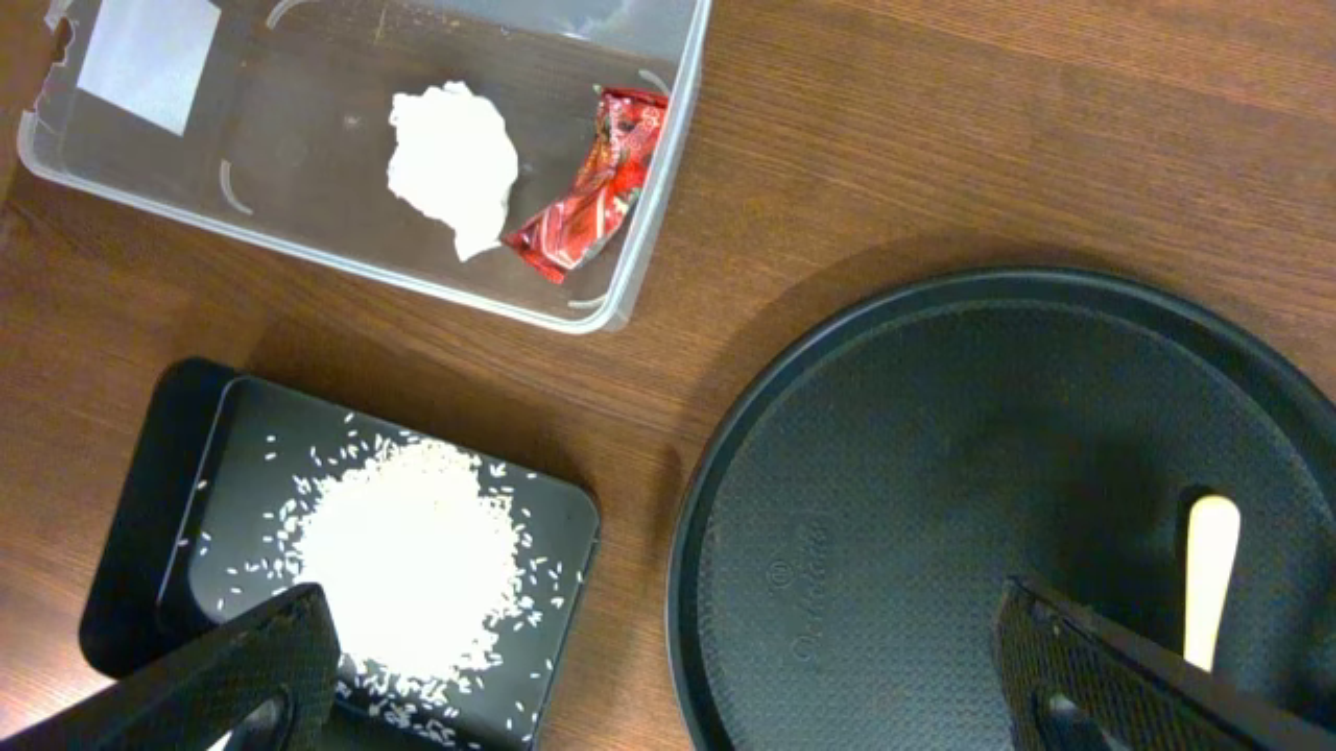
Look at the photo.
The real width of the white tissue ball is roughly 0.075 m.
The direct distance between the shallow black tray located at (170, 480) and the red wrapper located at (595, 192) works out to 0.310 m.
